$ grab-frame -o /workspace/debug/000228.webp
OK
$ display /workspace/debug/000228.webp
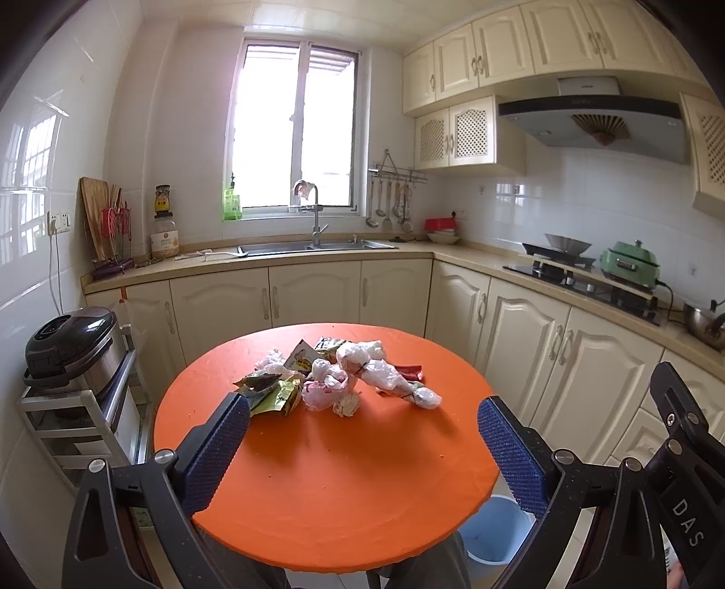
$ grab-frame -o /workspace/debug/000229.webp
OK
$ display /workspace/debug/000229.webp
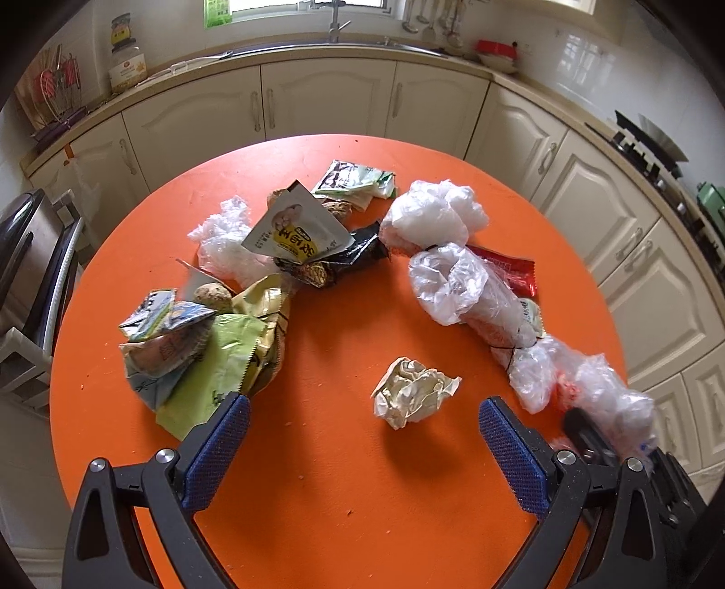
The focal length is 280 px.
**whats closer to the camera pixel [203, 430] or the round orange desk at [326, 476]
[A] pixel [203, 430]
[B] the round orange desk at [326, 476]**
[A] pixel [203, 430]

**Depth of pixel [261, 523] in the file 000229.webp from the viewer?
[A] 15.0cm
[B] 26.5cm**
[A] 15.0cm

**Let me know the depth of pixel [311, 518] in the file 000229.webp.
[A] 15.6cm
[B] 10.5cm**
[A] 15.6cm

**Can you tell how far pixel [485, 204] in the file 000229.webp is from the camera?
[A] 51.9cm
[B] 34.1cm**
[B] 34.1cm

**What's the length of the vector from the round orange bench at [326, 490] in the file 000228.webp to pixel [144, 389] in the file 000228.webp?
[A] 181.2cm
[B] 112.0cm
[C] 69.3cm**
[B] 112.0cm

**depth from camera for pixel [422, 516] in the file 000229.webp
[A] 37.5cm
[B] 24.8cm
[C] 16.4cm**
[C] 16.4cm

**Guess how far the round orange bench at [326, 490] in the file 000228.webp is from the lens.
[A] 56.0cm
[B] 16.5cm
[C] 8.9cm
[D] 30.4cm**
[D] 30.4cm

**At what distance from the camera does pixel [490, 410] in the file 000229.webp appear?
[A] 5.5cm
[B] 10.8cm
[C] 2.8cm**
[B] 10.8cm

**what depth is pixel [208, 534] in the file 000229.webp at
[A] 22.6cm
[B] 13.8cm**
[B] 13.8cm

